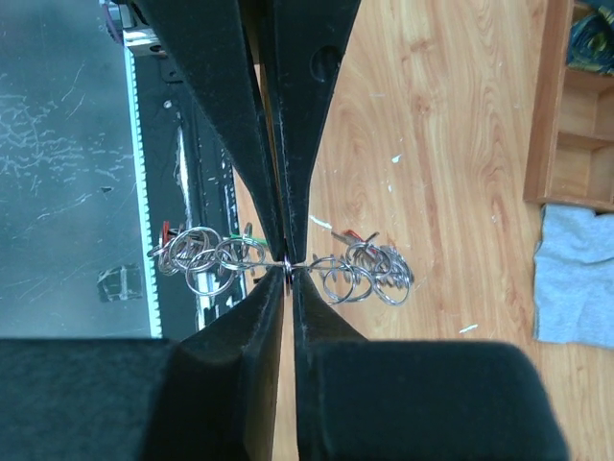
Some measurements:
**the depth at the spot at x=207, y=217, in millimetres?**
Depth: 506 mm.

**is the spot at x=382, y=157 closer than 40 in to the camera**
Yes.

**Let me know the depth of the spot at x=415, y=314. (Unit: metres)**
Approximately 0.508 m.

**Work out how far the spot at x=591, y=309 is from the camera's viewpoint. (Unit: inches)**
Its depth is about 19.6 in.

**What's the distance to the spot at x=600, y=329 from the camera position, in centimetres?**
Roughly 49.3 cm from the viewpoint.

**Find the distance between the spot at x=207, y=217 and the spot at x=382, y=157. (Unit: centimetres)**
It's about 25.4 cm.

